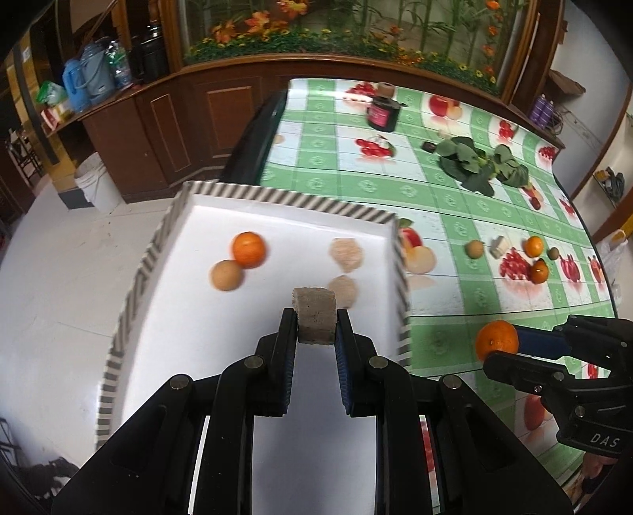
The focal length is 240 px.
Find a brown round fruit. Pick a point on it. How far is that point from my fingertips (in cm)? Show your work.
Where the fingertips would meet: pixel (313, 322), depth ≈ 13.1 cm
Brown round fruit: pixel (227, 274), depth ≈ 19.4 cm
Forward = object depth - fingertip depth = 19.4 - 13.1 = 6.3 cm
Right of the fingertips ≈ -7.1 cm
Down from the fingertips ≈ -2.2 cm
Total distance = sqrt(forward^2 + right^2 + down^2) = sqrt(6.3^2 + (-7.1)^2 + (-2.2)^2) = 9.7 cm
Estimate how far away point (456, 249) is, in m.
0.264
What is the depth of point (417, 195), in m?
0.308
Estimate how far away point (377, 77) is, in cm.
90.8
